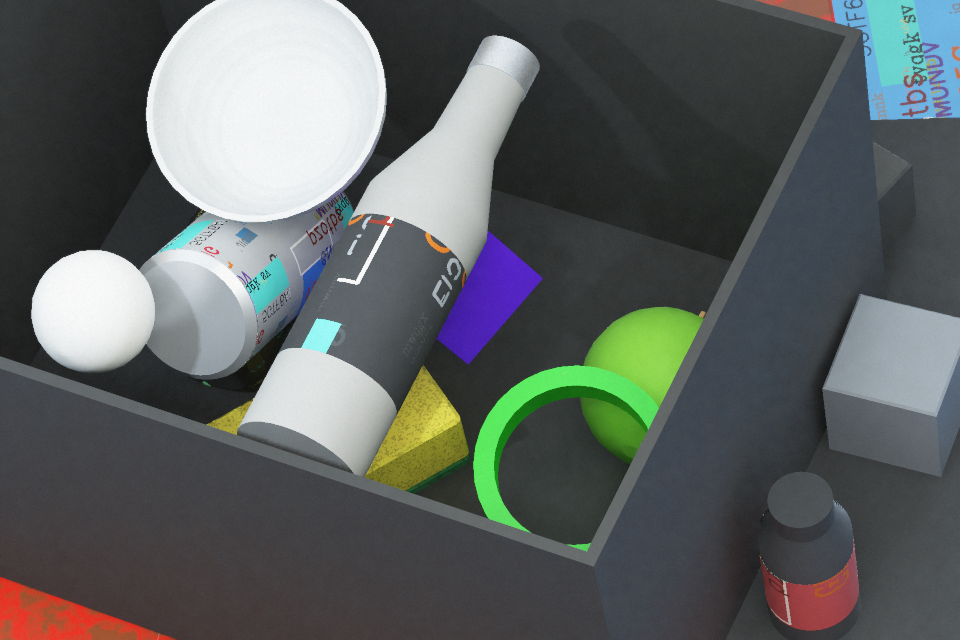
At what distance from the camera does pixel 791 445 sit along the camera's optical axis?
6.265 ft

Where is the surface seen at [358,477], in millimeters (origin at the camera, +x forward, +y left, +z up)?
(1718, 52, -68)

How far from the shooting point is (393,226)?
1800mm

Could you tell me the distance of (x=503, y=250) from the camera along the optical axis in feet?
6.131

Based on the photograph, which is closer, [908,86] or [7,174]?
[7,174]

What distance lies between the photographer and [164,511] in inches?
71.83

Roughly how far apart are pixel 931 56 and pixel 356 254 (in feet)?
3.667

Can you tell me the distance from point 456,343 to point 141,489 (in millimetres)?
171

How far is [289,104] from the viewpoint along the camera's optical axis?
1910 mm

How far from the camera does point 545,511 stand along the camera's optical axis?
195.1 cm

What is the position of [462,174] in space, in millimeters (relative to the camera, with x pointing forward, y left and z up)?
(1821, 8, 66)

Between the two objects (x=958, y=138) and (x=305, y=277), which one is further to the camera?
(x=958, y=138)

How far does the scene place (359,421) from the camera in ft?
5.789

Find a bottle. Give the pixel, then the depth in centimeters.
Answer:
(392,278), 178.8 centimeters

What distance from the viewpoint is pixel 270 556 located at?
1.814m

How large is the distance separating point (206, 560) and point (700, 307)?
30.7 cm

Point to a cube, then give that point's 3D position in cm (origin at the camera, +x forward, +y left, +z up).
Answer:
(895,386), at (190.0, -19.7, -3.2)

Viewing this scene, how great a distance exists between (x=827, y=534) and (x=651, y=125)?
0.780 feet

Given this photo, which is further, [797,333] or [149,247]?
[149,247]
